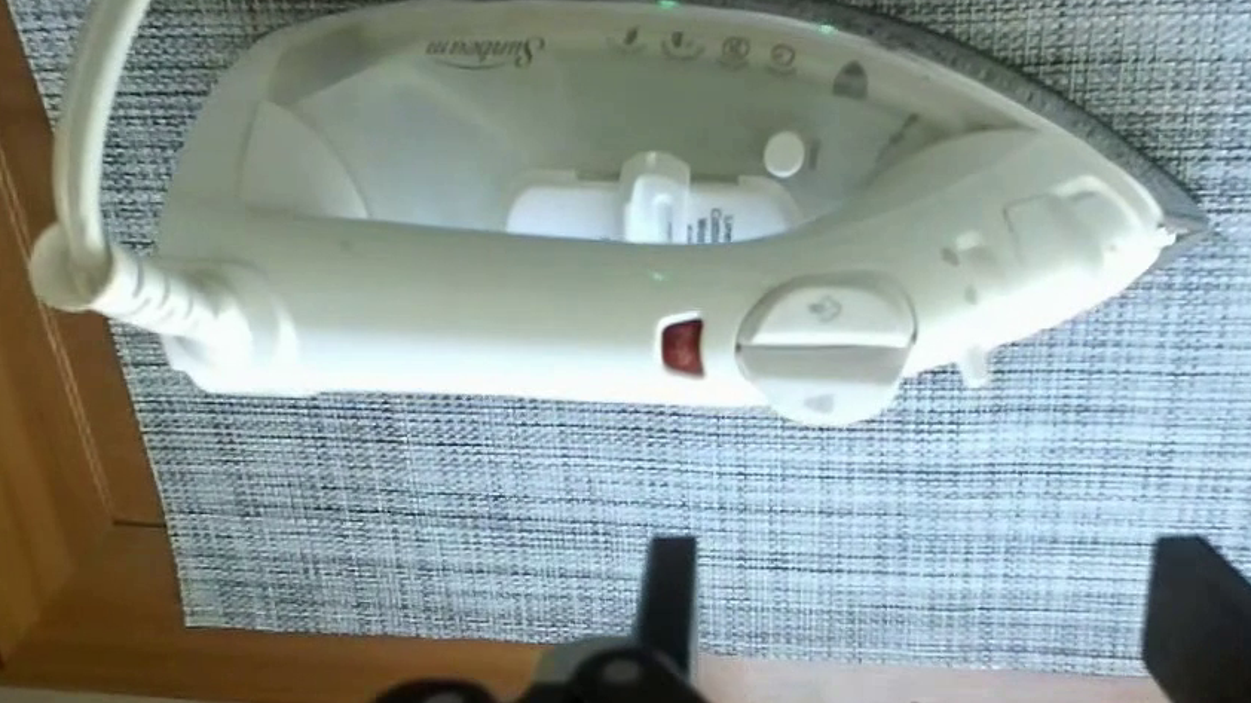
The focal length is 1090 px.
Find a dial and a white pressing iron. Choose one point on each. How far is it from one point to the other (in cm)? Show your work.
Dial: at (825, 351), depth ≈ 20.3 cm
White pressing iron: at (513, 305), depth ≈ 20.9 cm
Gap in the image plane ≈ 6.0 cm
Depth gap = 20.9 - 20.3 = 0.6 cm
Distance = √(gap in the image plane² + depth gap²) = √(6.0² + 0.6²) = 6.0 cm
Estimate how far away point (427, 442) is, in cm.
36.9
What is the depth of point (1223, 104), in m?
0.289
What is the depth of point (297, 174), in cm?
24.9
